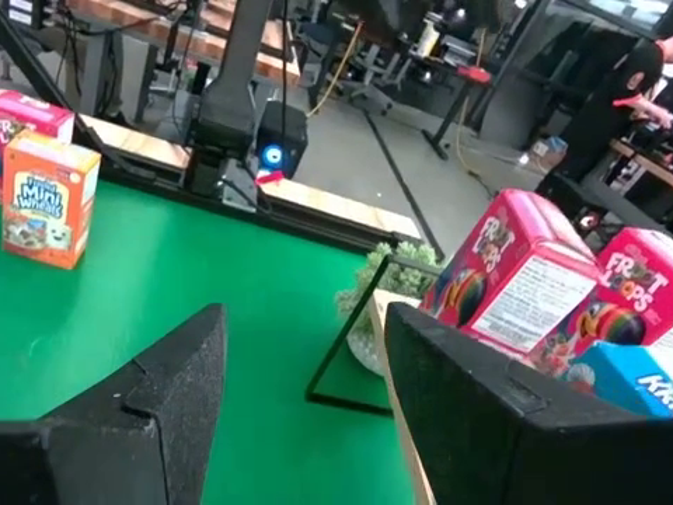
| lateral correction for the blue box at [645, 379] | right |
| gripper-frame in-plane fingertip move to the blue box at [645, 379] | 0.117 m right, then 0.040 m down |
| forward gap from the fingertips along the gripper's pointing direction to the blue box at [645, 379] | 0.035 m |
